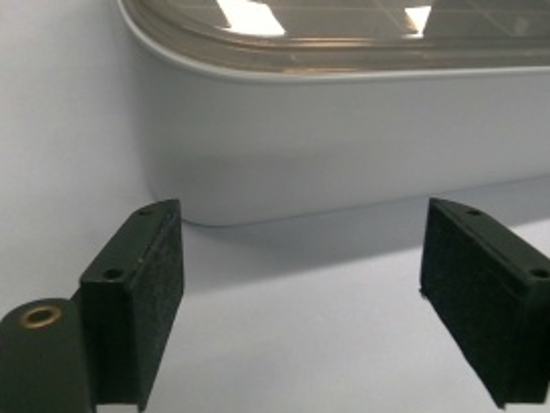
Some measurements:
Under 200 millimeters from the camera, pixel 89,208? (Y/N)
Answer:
Y
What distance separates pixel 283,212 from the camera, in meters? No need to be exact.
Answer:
I'd say 0.18 meters.
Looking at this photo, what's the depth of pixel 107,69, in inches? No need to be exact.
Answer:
Approximately 9 inches.
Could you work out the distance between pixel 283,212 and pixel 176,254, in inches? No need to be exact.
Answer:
About 3 inches, straight-line.
